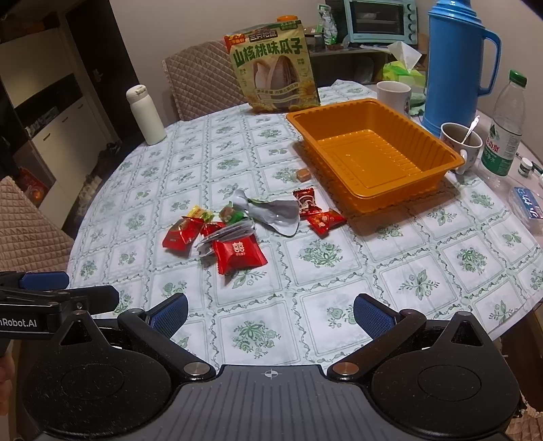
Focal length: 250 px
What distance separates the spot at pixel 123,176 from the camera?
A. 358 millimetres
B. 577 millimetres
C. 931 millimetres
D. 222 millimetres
B
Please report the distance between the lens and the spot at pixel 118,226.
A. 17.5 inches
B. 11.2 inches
A
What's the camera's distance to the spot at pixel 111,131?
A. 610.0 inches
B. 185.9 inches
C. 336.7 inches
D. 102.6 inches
D
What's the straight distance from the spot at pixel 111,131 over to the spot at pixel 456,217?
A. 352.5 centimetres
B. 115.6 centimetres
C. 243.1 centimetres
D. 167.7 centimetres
A
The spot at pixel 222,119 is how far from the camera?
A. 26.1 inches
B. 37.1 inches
A
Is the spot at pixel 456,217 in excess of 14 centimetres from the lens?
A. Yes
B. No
A
